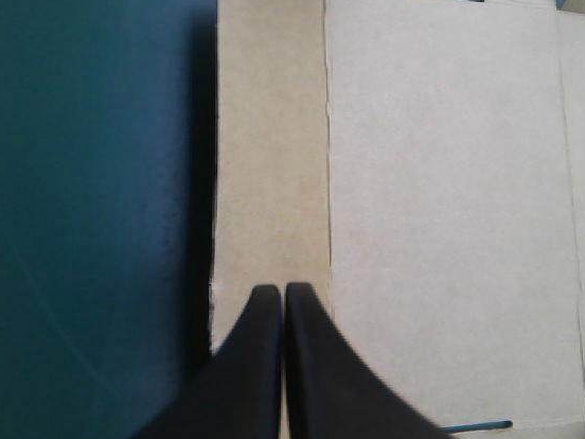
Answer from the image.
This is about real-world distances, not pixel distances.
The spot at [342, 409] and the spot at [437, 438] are 1.3 cm apart.
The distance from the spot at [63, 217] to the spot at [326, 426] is 23.6 cm.
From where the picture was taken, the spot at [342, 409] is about 7.2 cm away.
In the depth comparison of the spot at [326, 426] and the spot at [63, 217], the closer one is the spot at [326, 426].
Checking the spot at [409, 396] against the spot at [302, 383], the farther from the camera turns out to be the spot at [409, 396].
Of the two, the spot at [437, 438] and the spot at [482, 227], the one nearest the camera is the spot at [437, 438].
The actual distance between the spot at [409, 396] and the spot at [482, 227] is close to 11.6 cm.
